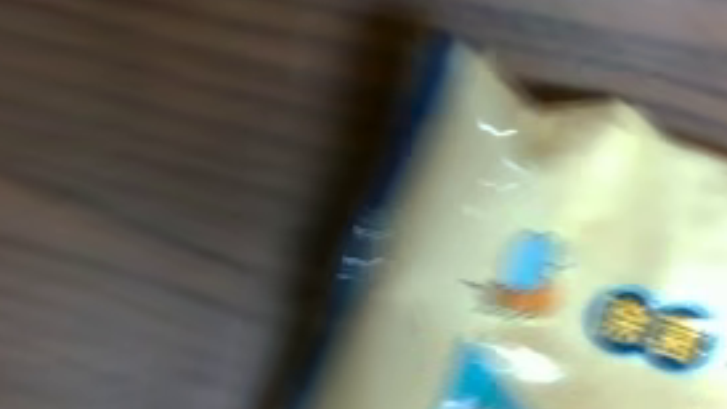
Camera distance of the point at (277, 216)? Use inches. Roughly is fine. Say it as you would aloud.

Six inches

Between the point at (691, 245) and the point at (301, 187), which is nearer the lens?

The point at (691, 245)

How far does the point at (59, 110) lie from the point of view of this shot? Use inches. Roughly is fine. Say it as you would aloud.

Six inches

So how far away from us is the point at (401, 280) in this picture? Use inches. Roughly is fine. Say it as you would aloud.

Five inches

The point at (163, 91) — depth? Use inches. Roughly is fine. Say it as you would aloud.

Six inches

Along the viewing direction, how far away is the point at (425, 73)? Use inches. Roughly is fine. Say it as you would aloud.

Six inches

